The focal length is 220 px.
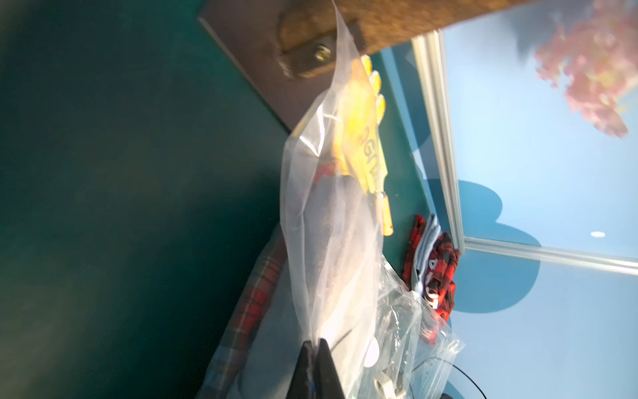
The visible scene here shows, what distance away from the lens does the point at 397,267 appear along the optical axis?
522mm

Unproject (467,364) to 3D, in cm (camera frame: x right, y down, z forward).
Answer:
(48.7, 48.6, 71.5)

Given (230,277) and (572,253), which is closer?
(230,277)

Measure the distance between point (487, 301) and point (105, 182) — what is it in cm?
98.3

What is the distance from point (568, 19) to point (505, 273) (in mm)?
718

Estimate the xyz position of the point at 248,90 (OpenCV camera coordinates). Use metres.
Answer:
(-0.056, -0.086, 0.183)

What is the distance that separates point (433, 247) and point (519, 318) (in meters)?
0.45

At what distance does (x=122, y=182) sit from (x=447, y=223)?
77.1 cm

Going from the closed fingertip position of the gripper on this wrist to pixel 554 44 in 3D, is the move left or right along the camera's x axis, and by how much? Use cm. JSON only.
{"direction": "right", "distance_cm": 32.9}

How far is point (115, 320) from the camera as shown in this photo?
0.435 feet

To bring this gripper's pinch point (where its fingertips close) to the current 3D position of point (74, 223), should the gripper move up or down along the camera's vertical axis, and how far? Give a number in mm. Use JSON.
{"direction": "up", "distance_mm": 41}

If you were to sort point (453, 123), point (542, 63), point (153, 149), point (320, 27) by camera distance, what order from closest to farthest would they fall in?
point (153, 149), point (320, 27), point (542, 63), point (453, 123)

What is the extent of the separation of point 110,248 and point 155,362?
0.08 m

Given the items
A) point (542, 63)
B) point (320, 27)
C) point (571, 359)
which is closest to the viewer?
point (320, 27)

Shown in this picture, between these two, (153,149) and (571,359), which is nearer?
(153,149)

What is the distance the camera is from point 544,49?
1.040 feet

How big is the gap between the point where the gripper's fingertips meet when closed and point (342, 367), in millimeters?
72

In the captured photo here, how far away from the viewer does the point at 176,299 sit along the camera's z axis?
15.7cm

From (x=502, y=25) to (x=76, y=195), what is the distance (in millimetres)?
487

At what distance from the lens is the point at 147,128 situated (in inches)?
5.27

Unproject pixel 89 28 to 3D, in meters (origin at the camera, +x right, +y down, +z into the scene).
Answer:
(-0.114, -0.082, 0.112)

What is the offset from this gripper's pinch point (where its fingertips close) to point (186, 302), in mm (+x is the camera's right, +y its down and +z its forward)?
(-95, 17, 68)

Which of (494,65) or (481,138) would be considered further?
(481,138)

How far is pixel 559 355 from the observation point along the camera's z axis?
0.63m

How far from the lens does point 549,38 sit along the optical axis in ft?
0.99

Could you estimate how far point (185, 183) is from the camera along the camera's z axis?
15.4 cm

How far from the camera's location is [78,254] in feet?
0.39
